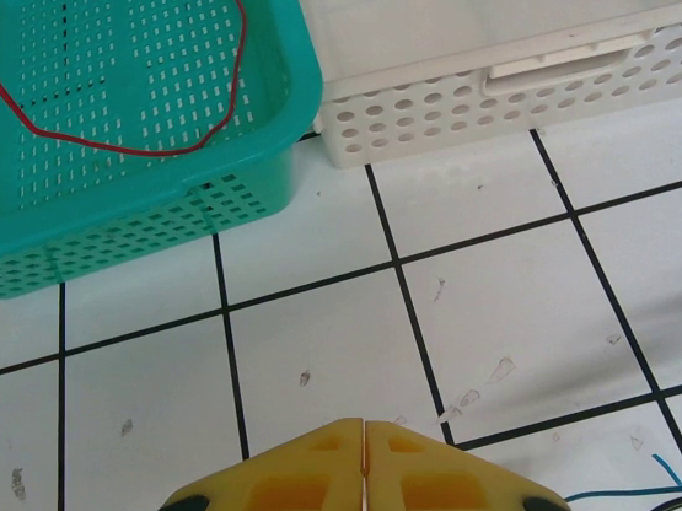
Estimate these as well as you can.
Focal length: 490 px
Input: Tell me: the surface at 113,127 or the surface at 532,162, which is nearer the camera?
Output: The surface at 532,162.
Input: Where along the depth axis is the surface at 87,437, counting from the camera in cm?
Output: About 26 cm.
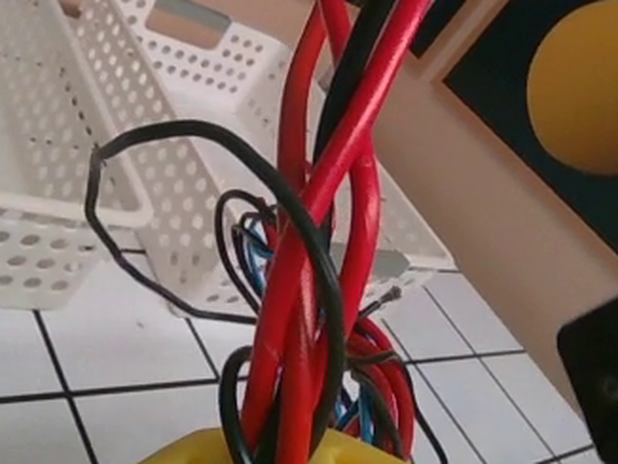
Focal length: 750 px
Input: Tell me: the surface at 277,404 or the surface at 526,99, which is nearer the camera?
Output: The surface at 277,404.
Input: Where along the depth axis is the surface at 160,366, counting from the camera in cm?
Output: About 41 cm.
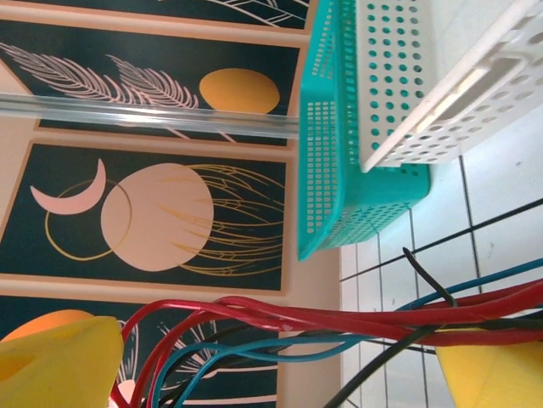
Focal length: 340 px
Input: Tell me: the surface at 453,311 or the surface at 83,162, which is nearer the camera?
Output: The surface at 453,311.
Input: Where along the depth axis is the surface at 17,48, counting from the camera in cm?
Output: About 65 cm.
